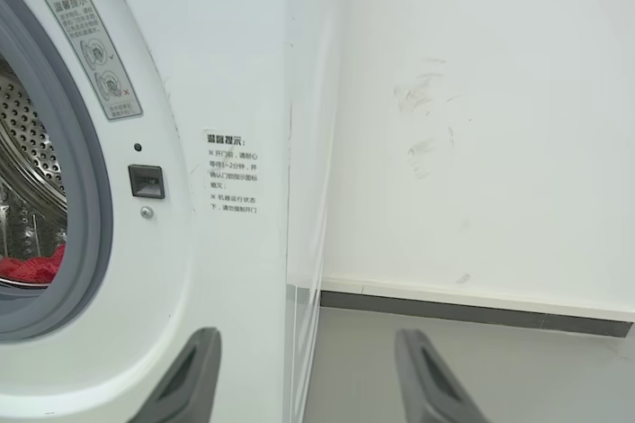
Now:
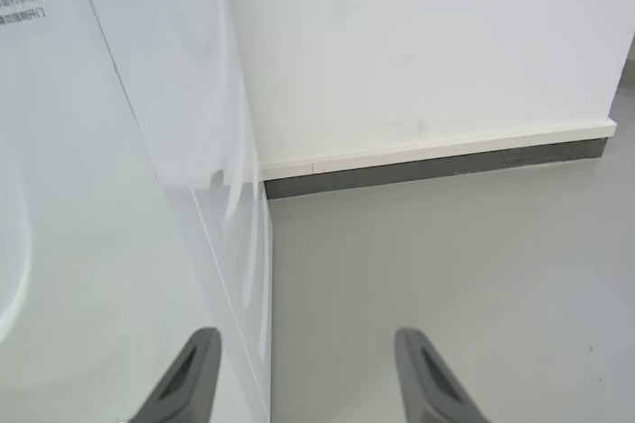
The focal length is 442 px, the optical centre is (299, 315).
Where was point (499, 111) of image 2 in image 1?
[539, 280]
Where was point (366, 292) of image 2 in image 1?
[394, 415]
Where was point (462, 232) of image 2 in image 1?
[490, 379]
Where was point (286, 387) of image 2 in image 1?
out of view
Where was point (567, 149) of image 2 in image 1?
[596, 325]
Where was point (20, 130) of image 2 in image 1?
[203, 269]
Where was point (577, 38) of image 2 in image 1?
[617, 237]
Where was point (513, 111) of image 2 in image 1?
[551, 283]
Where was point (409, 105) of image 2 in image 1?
[461, 259]
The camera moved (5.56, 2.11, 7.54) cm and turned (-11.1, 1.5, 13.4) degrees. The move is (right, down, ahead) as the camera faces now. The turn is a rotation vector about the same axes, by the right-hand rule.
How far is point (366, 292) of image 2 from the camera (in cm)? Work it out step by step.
In image 1: (394, 415)
Lens distortion: small
Without the rotation = (394, 415) rotated by (11.1, -1.5, -13.4) degrees = (390, 306)
Shift in x = 390 - 366 = 24 px
Pixels from centre = 390 - 299 = 91 px
Depth = (focal length * move right - pixels from centre * move ahead) / shift = (442 * 5.56 - 91 * 7.54) / 24 = (2457.52 - 686.14) / 24 = 1771.38 / 24 = 73.8 cm
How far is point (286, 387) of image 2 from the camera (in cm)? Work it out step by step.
In image 1: out of view, so can't triangulate
Depth: about 61.7 cm
